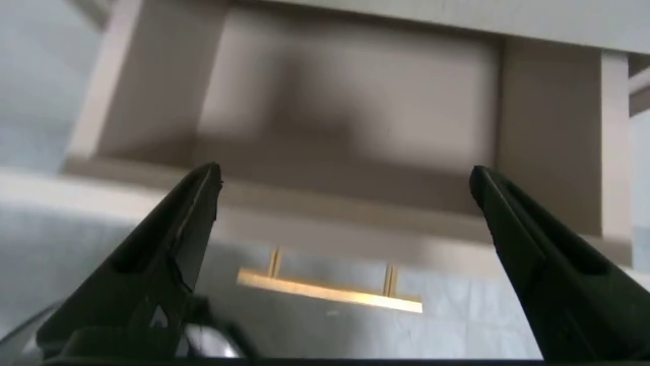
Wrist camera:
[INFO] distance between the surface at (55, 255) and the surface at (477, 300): 0.828 metres
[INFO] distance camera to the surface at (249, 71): 0.360 metres
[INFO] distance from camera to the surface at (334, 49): 0.364 metres
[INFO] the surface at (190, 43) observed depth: 0.303 metres
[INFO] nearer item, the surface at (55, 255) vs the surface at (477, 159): the surface at (477, 159)
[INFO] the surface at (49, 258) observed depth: 0.655 metres
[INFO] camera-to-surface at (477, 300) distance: 0.628 metres
